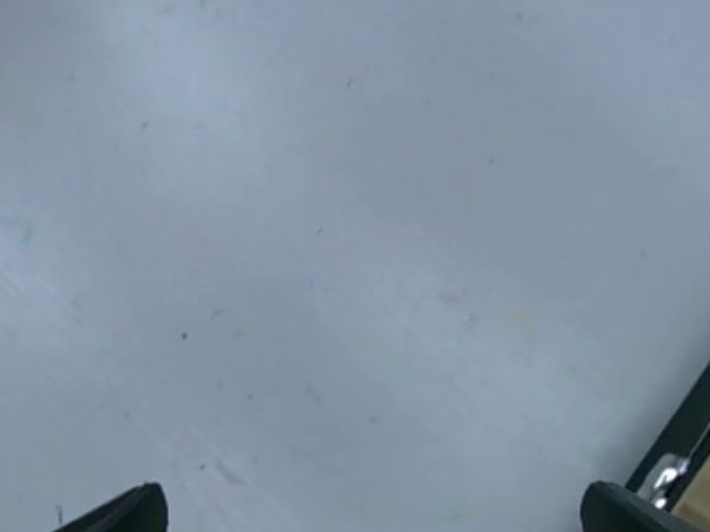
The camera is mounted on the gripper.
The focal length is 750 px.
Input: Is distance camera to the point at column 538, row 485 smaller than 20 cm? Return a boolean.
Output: false
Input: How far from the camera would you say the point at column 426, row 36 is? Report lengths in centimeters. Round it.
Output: about 39 cm
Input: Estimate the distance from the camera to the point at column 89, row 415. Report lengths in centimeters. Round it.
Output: about 37 cm
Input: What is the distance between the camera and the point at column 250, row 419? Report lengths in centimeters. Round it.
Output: about 37 cm
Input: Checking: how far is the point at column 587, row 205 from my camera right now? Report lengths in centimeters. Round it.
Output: about 38 cm
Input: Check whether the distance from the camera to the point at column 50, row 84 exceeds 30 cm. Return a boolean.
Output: true
